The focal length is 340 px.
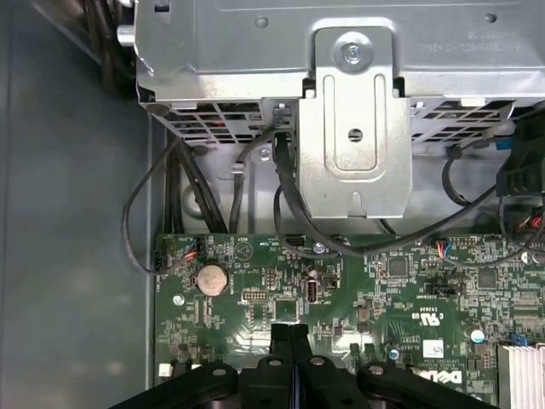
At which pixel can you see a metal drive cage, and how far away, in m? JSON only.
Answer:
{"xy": [353, 112], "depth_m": 0.146}

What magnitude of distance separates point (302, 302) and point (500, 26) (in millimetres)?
180

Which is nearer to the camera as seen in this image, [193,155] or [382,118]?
[382,118]

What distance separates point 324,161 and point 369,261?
104mm

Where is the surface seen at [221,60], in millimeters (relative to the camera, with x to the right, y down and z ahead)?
(-22, -66, 150)

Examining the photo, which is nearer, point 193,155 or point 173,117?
point 173,117

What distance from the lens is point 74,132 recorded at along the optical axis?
5.63 inches

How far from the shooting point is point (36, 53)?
0.388 feet

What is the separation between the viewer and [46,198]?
0.12 metres

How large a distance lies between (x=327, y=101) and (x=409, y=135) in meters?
0.04

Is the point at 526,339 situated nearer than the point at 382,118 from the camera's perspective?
No

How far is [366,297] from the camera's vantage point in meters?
0.22

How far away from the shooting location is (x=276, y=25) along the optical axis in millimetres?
149

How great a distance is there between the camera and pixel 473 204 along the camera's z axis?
204 millimetres

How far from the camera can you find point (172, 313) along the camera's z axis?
0.23 m

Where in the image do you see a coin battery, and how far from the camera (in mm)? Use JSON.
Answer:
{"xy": [211, 276], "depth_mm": 221}

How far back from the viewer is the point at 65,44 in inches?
5.36

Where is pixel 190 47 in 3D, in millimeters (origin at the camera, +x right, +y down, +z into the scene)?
(-36, -72, 150)
